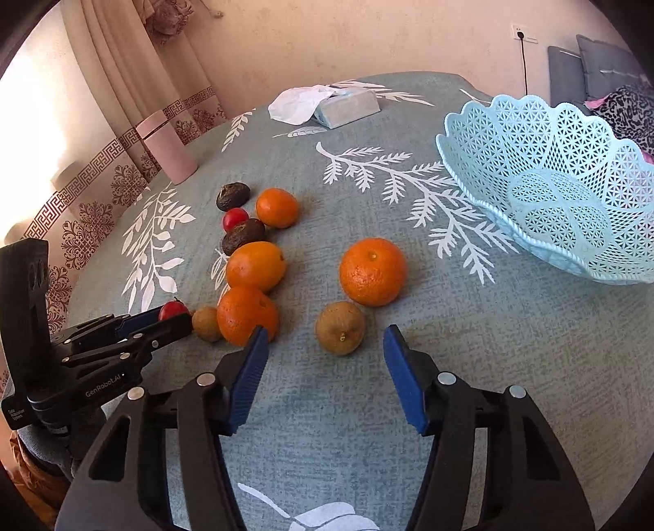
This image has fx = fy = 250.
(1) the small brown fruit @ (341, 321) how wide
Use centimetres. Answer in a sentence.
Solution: Measured across, the small brown fruit @ (341, 321) comes to 2.5cm.
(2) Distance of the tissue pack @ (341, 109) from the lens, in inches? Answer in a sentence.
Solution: Measured from the camera, the tissue pack @ (341, 109) is 12.5in away.
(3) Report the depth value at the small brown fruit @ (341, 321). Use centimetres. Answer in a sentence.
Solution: Looking through the camera, the small brown fruit @ (341, 321) is about 12.0cm away.
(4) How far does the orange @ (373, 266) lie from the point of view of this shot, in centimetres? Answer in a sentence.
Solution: The z-distance from the camera to the orange @ (373, 266) is 13.0cm.
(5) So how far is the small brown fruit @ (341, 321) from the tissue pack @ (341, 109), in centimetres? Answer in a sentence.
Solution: The 3D distance between the small brown fruit @ (341, 321) and the tissue pack @ (341, 109) comes to 32.5cm.
